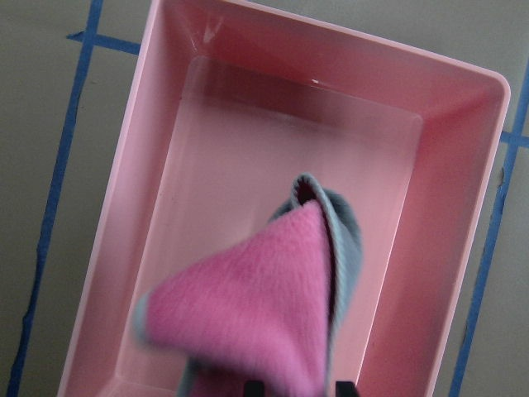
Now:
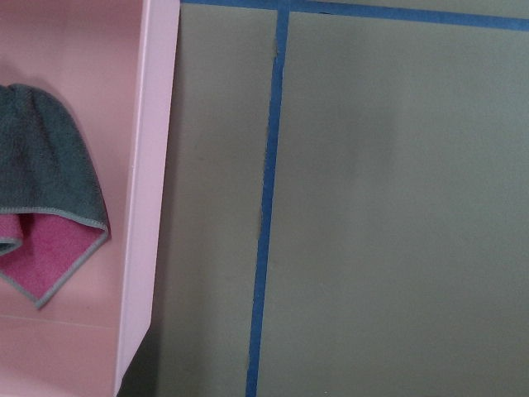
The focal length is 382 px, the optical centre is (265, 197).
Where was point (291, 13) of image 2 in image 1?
[519, 148]
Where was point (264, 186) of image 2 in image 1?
[473, 301]
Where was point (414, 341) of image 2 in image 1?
out of view
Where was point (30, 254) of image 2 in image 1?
hidden
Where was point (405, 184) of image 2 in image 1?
out of view
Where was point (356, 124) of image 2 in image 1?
out of view
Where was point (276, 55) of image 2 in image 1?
[501, 183]
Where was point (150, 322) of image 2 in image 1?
out of view
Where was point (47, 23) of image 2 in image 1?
[298, 124]
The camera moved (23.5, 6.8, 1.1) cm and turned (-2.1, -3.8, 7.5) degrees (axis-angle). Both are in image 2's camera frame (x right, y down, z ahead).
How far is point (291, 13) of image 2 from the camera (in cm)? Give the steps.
Match in image 1: (519, 148)
Lens distortion: small
Without the rotation = (519, 148) rotated by (2.1, 3.8, -7.5) degrees = (549, 95)
Parallax in x = 549 - 291 = 258 px
Pixels from centre = 549 - 265 = 284 px
Depth = (focal length · move right - pixels from centre · move ahead) / parallax = (382 · 23.5 - 284 · 1.1) / 258 = (8977 - 312.4) / 258 = 8664.6 / 258 = 33.6 cm
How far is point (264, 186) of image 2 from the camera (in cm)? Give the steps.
Match in image 1: (473, 301)
Lens distortion: small
Without the rotation = (473, 301) rotated by (2.1, 3.8, -7.5) degrees = (517, 260)
Parallax in x = 517 - 264 = 253 px
Pixels from centre = 517 - 265 = 252 px
Depth = (focal length · move right - pixels from centre · move ahead) / parallax = (382 · 23.5 - 252 · 1.1) / 253 = (8977 - 277.2) / 253 = 8699.8 / 253 = 34.4 cm
